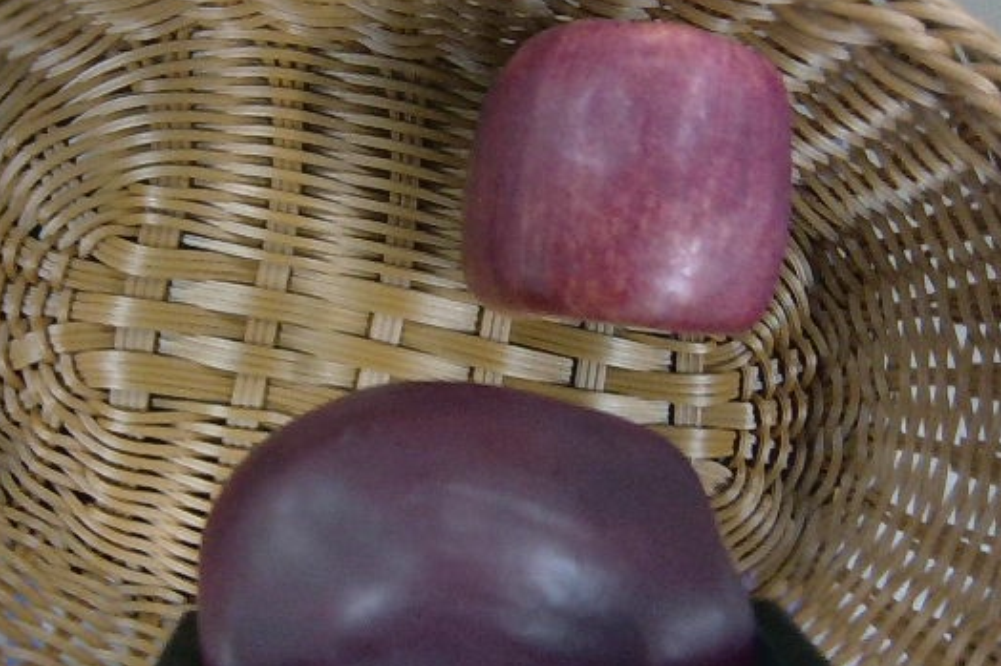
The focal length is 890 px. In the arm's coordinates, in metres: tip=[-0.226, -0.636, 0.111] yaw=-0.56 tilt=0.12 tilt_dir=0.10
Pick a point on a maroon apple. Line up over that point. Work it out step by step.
Maroon apple: at (627, 197)
Spot straight below the gripper: (474, 630)
Error right in the image ≈ 0.036 m
Error up in the image ≈ 0.079 m
Image right, in the arm's axes = (cos(yaw), sin(yaw)) = (cos(-0.56), sin(-0.56)) = (0.847, -0.531)
Image up, in the arm's axes = (-sin(yaw), cos(yaw)) = (0.531, 0.847)
Move = error right × image right + error up × image up = 0.036 × (0.847, -0.531) + 0.079 × (0.531, 0.847) = (0.072, 0.048) m
New position = tip + move = (-0.226, -0.636) + (0.072, 0.048) = (-0.154, -0.588) m
Length of the move = √(0.072² + 0.048²) = 0.087 m
Lined up before moving (within 0.02 m)? 0.087 ≥ 0.02, so no
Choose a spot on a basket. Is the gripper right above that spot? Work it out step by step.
Basket: at (134, 111)
Spot straight below the gripper: (474, 630)
Error right in the image ≈ -0.076 m
Error up in the image ≈ 0.110 m
Image right, in the arm's axes = (cos(yaw), sin(yaw)) = (cos(-0.56), sin(-0.56)) = (0.847, -0.531)
Image up, in the arm's axes = (-sin(yaw), cos(yaw)) = (0.531, 0.847)
Move = error right × image right + error up × image up = -0.076 × (0.847, -0.531) + 0.110 × (0.531, 0.847) = (-0.006, 0.134) m
New position = tip + move = (-0.226, -0.636) + (-0.006, 0.134) = (-0.232, -0.502) m
Length of the move = √((-0.006)² + 0.134²) = 0.134 m
Lined up (within 0.02 m)? 0.134 ≥ 0.02, so no
